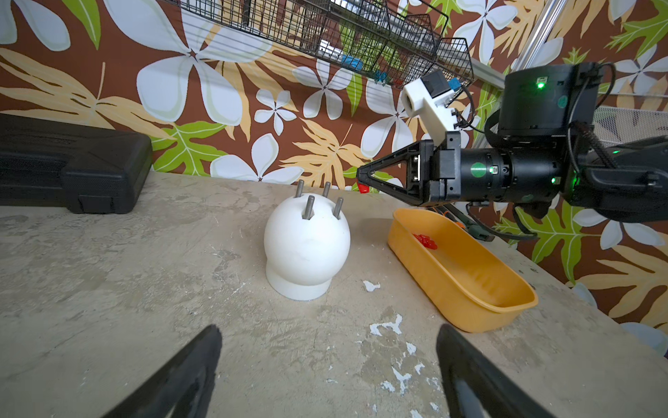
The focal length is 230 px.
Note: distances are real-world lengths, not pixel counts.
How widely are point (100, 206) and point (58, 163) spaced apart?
6.8cm

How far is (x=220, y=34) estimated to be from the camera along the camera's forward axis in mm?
439

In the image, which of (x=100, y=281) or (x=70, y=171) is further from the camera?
(x=70, y=171)

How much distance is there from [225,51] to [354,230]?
42.1cm

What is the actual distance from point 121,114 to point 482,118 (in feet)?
3.25

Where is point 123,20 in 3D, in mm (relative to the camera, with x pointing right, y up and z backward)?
(-350, 294, -383)

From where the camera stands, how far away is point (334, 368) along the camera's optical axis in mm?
256

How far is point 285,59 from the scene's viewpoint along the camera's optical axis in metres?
0.50

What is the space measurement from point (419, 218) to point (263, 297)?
1.214 feet

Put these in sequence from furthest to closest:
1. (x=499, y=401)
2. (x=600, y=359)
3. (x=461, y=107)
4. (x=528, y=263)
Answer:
(x=461, y=107), (x=528, y=263), (x=600, y=359), (x=499, y=401)

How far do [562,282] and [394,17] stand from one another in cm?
77.1

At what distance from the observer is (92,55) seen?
1.277ft

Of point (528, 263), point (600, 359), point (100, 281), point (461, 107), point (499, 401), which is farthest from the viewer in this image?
point (461, 107)

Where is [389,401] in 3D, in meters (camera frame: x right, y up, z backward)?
(0.057, -0.186, -0.246)

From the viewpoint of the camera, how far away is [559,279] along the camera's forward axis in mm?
652

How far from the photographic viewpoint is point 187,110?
1.571ft

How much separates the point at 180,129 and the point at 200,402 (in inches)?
21.27

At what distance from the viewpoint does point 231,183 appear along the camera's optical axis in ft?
1.71

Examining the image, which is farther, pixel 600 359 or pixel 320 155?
pixel 320 155

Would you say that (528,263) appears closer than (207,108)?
No

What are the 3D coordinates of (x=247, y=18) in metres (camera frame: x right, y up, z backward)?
(-0.135, 0.277, -0.359)

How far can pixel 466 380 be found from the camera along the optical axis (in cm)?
7.8

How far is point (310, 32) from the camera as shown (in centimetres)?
47.2
